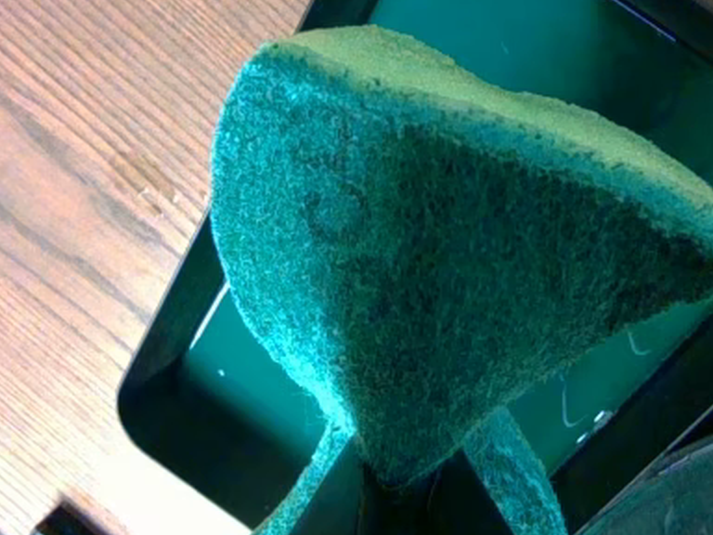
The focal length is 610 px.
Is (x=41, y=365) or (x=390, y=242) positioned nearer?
(x=390, y=242)

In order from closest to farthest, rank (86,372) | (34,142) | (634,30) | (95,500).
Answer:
(634,30), (34,142), (86,372), (95,500)

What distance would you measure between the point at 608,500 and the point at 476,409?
7.19 inches

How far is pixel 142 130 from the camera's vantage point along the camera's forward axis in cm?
28.2

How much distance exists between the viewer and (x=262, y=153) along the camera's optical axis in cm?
8.0

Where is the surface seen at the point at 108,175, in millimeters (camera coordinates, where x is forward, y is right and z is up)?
(295, -118, 44)

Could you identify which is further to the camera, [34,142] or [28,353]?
[28,353]

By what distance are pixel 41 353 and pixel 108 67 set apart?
16.7 centimetres

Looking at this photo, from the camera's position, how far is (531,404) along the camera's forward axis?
0.26 meters

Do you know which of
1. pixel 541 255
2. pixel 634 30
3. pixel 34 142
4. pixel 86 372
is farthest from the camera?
pixel 86 372

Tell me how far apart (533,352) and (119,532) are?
0.37 metres

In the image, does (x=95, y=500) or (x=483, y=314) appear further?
(x=95, y=500)

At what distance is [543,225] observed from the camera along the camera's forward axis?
0.07m

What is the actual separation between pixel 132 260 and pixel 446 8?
192 mm

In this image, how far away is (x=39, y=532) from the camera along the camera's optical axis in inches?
14.53

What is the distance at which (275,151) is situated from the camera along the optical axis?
0.08 metres

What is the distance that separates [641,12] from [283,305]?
183mm

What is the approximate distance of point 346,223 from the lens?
0.250 ft

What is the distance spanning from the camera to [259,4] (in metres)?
0.25

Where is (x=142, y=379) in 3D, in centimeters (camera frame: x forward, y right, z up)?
(28.8, -9.9, -5.2)

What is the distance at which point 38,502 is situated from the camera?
38.9cm

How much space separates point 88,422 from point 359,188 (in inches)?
13.04

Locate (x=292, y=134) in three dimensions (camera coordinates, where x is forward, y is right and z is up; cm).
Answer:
(7.7, -0.8, 1.7)
